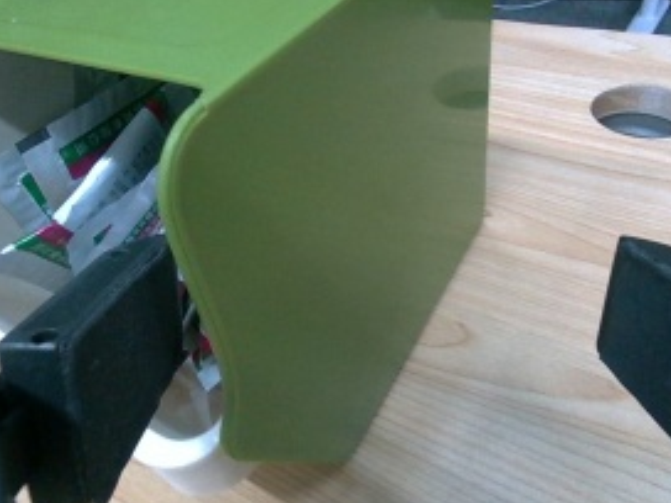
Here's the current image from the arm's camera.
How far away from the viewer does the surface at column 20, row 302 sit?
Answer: 169 millimetres
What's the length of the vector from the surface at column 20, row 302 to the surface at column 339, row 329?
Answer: 107 millimetres
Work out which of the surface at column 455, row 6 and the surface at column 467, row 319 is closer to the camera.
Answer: the surface at column 455, row 6
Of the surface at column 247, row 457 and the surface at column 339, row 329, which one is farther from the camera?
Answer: the surface at column 339, row 329
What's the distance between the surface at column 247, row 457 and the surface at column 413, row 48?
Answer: 99 millimetres
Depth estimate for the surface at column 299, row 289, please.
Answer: 111 millimetres
